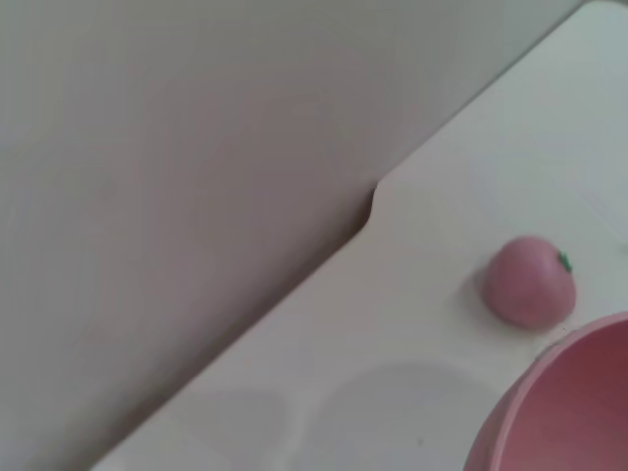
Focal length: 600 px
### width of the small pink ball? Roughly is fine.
6 centimetres

